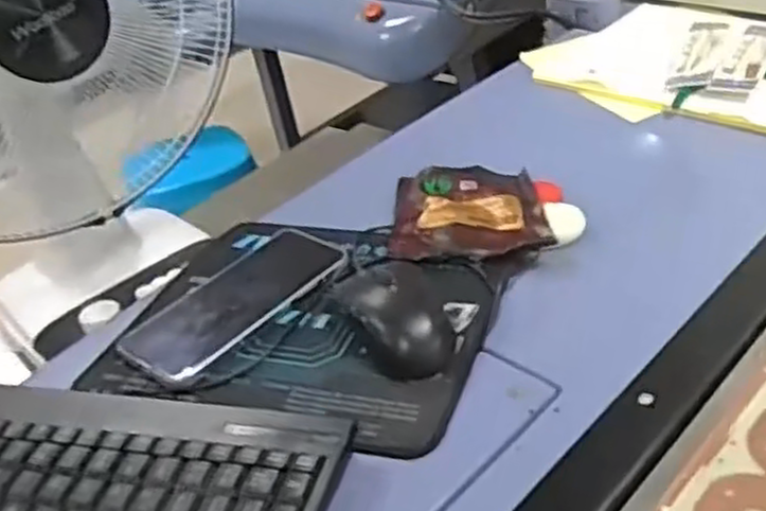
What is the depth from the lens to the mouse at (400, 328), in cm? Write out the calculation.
Edges: (362, 268), (439, 373)
True size parallel to the image plane ~ 8.6 cm
Apparent size = sqrt((439 - 362)**2 + (373 - 268)**2) = 130 px
Focal length ~ 820 px
Depth = focal length * true size / apparent size = 820 * 8.6 / 130 = 54.2 cm
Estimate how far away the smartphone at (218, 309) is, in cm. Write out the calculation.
Edges: (142, 372), (318, 238)
True size parallel to the image plane ~ 15.9 cm
Apparent size = sqrt((318 - 142)**2 + (372 - 238)**2) = 221 px
Depth = focal length * true size / apparent size = 820 * 15.9 / 221 = 59.0 cm
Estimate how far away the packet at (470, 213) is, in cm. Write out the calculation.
Edges: (389, 234), (553, 235)
True size parallel to the image plane ~ 13.2 cm
Apparent size = sqrt((553 - 389)**2 + (235 - 234)**2) = 164 px
Depth = focal length * true size / apparent size = 820 * 13.2 / 164 = 66.0 cm
